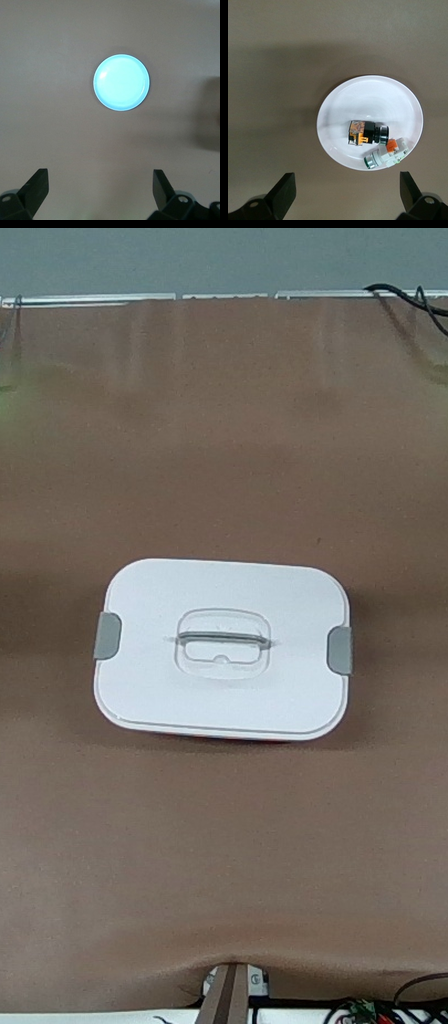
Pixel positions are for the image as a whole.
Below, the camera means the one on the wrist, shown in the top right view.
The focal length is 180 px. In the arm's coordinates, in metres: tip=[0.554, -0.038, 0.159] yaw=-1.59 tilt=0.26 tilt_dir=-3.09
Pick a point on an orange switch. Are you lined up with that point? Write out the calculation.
Orange switch: at (367, 132)
Going straight down, the gripper lands at: (350, 111)
Gap right in the picture ~ 0.027 m
Gap up in the picture ~ -0.025 m
Picture right, in the arm's axes = (cos(yaw), sin(yaw)) = (cos(-1.59), sin(-1.59)) = (-0.019, -1.000)
Picture up, in the arm's axes = (-sin(yaw), cos(yaw)) = (1.000, -0.019)
Move = gap right * picture right + gap up * picture up = 0.027 * (-0.019, -1.000) + (-0.025) * (1.000, -0.019) = (-0.026, -0.027) m
Target = tip + move = (0.554, -0.038) + (-0.026, -0.027) = (0.528, -0.065) m
Distance to move = sqrt((-0.026)**2 + (-0.027)**2) = 0.037 m
Lined up (within 0.02 m)? 0.037 >= 0.02, so no
